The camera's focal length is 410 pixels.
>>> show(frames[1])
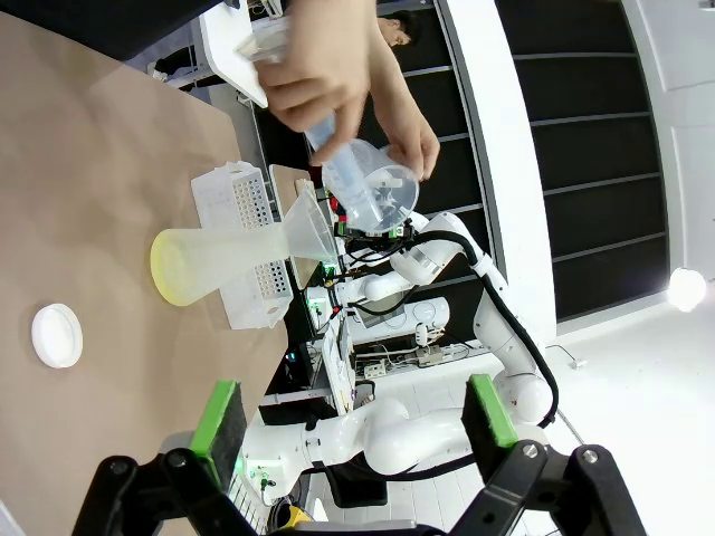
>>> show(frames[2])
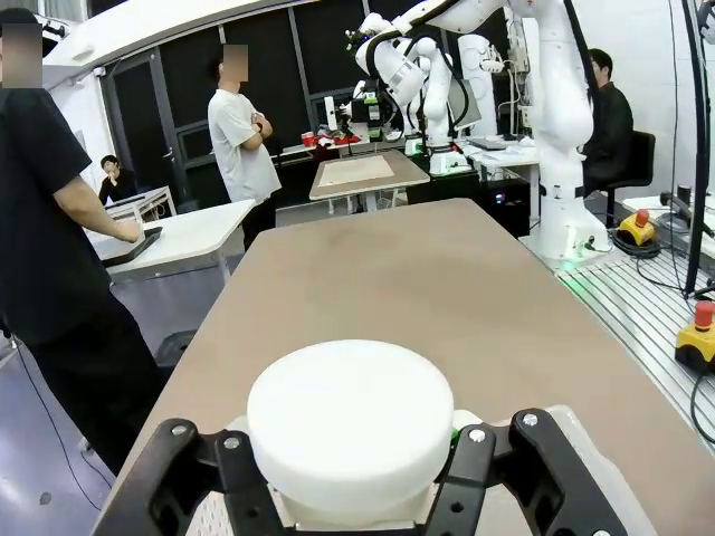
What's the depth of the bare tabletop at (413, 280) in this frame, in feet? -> ~2.2 ft
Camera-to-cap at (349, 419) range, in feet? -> ~0.3 ft
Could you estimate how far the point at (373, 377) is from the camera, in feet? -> ~0.4 ft
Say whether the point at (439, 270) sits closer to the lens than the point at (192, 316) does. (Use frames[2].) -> Yes
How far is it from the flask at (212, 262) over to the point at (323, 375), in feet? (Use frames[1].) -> ~6.5 ft
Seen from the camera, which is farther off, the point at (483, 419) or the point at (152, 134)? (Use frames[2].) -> The point at (152, 134)
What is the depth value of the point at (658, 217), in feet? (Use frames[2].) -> ~3.1 ft
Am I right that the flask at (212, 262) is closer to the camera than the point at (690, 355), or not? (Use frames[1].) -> Yes
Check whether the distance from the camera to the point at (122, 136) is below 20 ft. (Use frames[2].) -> Yes
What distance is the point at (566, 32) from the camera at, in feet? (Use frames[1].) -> ~12.4 ft
